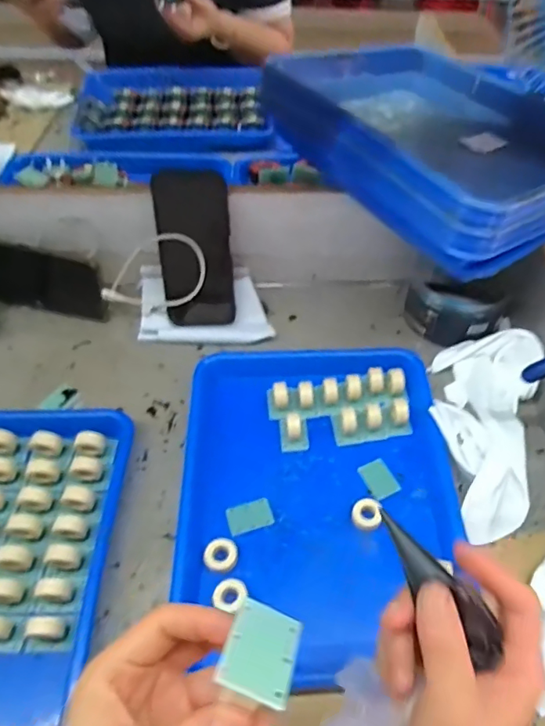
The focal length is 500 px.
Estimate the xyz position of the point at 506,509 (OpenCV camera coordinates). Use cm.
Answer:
(22.1, 13.8, 44.4)

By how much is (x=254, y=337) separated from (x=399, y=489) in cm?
25.9

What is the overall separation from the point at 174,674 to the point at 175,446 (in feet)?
1.029

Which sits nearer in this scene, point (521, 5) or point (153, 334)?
point (153, 334)

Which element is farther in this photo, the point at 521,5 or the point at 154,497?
the point at 521,5

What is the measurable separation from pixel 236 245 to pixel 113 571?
397 millimetres

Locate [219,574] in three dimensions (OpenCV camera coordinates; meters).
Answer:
(-0.045, 0.183, 0.421)

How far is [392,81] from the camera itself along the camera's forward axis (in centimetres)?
60.8

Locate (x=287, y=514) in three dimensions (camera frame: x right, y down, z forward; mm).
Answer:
(15, 144, 460)

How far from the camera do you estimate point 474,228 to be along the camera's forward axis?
0.412m

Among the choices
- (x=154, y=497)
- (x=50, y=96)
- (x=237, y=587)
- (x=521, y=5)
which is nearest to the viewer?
(x=237, y=587)

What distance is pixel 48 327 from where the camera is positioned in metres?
0.647

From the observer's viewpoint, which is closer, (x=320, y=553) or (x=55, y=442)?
(x=320, y=553)

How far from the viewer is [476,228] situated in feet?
1.349

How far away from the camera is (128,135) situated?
87.7 cm

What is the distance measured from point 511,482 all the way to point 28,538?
0.447 metres

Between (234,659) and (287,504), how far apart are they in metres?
0.296

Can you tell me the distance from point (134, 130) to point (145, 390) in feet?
1.732

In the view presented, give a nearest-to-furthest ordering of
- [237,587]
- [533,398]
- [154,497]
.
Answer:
[237,587]
[154,497]
[533,398]

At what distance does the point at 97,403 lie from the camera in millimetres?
567

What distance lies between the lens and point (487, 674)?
0.205 metres

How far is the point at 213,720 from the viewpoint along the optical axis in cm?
17.2

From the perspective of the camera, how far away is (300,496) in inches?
18.57
